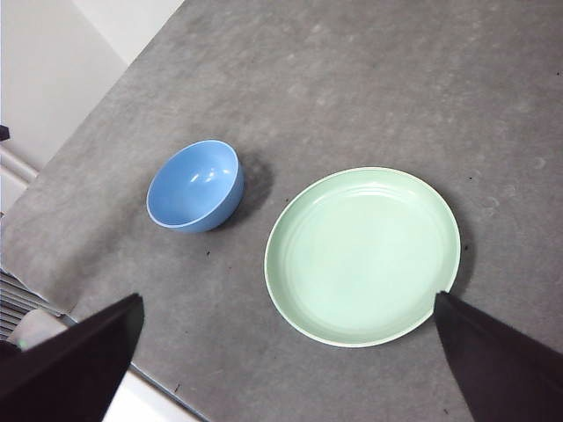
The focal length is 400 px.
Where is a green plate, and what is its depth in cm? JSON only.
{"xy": [362, 250], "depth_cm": 41.9}
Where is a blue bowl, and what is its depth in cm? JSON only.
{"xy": [196, 189], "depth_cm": 55.9}
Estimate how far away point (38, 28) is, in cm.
122.5
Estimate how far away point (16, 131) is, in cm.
128.0
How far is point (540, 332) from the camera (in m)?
0.325
